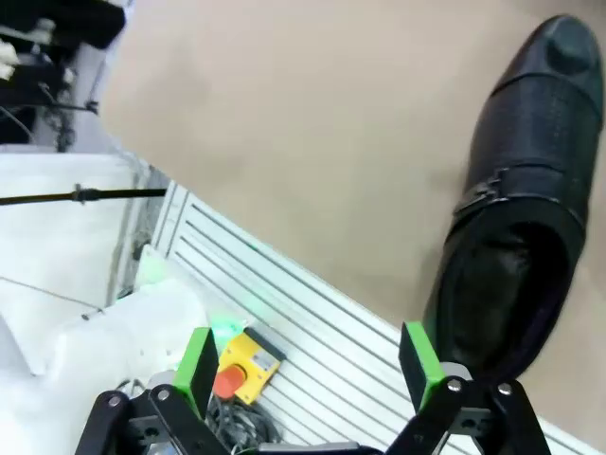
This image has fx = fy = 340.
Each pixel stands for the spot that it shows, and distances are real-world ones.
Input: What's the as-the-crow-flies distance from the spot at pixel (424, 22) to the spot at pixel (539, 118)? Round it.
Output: approximately 0.13 m
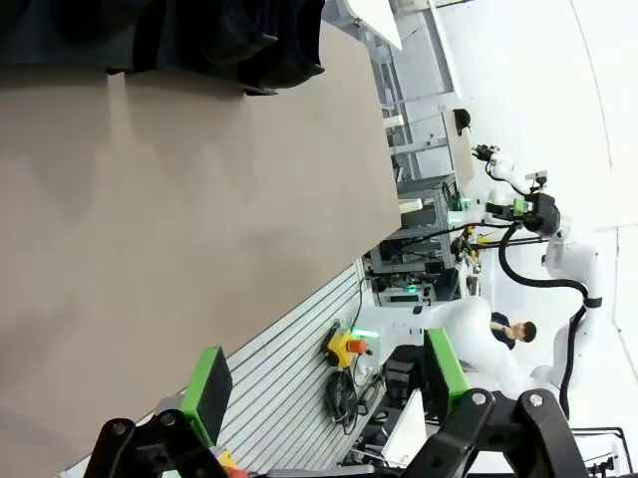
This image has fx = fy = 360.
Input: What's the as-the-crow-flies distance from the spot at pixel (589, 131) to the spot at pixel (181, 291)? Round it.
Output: approximately 4.68 m
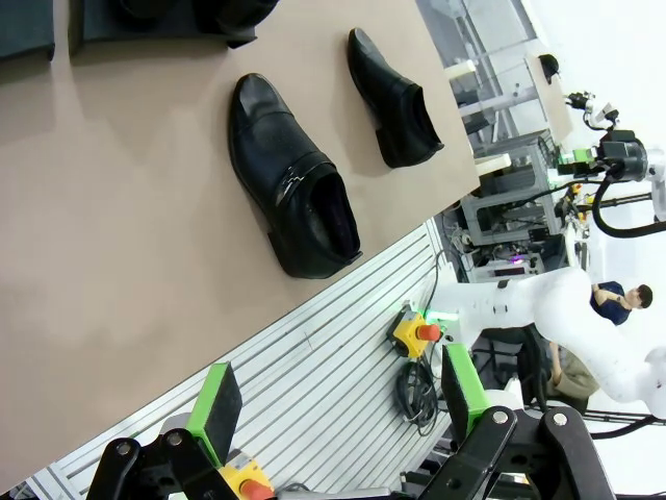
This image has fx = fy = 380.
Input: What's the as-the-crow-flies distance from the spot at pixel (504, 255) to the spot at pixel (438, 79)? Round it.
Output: approximately 2.33 m
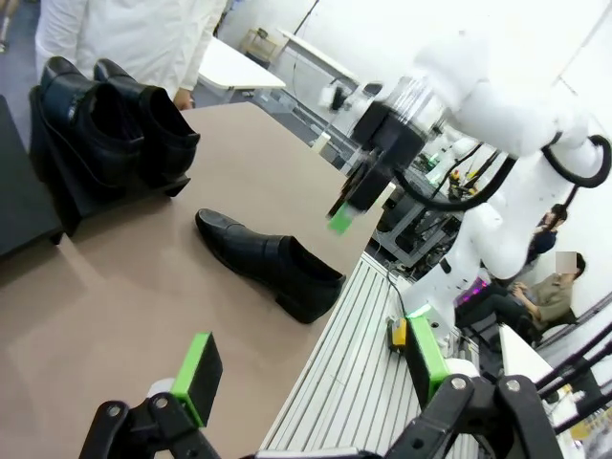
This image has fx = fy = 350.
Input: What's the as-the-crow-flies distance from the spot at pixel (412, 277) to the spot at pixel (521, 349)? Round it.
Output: approximately 1.87 m
